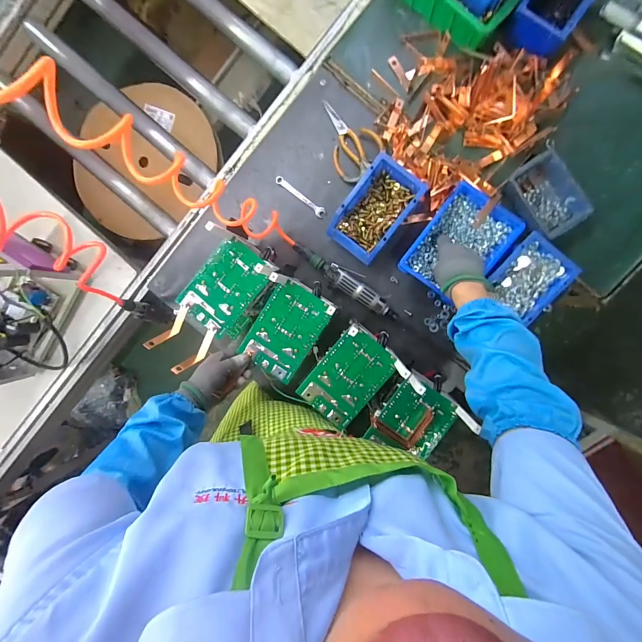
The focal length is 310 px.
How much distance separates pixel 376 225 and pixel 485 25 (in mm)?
384

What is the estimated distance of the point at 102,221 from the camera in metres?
0.93

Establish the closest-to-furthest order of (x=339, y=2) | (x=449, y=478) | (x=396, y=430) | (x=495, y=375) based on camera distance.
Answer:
(x=449, y=478)
(x=495, y=375)
(x=396, y=430)
(x=339, y=2)

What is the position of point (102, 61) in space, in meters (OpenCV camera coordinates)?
(-0.810, -0.963, 1.165)

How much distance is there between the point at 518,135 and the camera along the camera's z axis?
57.9 cm

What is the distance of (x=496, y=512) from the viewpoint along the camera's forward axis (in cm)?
28.0

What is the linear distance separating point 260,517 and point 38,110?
42.72 inches

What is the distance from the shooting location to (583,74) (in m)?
0.60

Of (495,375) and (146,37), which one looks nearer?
(495,375)

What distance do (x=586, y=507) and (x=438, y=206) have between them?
1.696 feet

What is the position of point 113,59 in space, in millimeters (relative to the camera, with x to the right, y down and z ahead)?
(-772, -974, 1167)

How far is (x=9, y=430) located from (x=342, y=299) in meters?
0.91

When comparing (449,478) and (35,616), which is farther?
(449,478)

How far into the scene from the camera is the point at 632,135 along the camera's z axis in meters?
0.60

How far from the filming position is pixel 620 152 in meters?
0.61

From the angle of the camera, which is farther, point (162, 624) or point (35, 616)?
point (35, 616)

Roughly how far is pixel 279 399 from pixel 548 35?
83.2 centimetres

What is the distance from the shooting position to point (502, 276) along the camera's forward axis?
0.59m

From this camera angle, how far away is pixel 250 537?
0.22 meters

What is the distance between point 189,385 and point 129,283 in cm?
38.8

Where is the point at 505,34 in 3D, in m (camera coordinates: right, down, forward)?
(0.343, -0.534, 0.584)

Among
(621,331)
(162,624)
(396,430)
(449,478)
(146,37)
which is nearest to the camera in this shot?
(162,624)

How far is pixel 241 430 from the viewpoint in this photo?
0.56 meters
